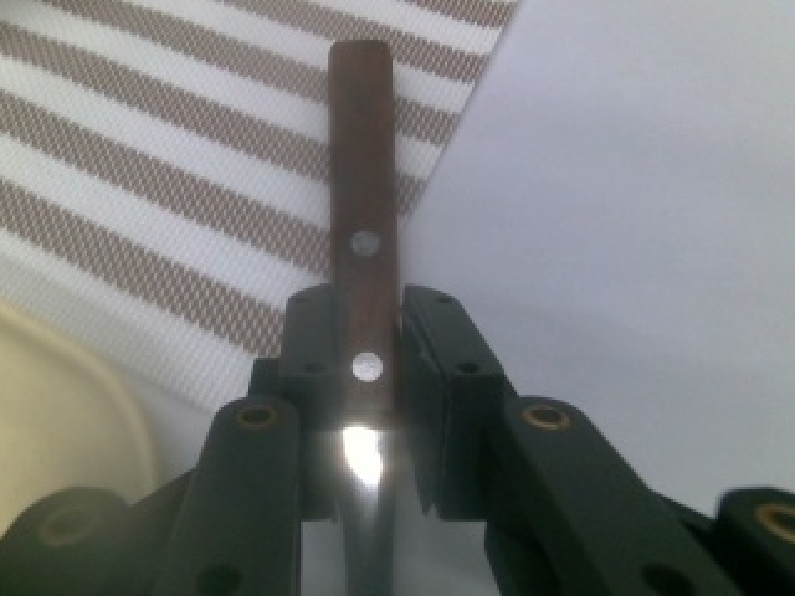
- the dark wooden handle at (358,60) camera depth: 4.0 in
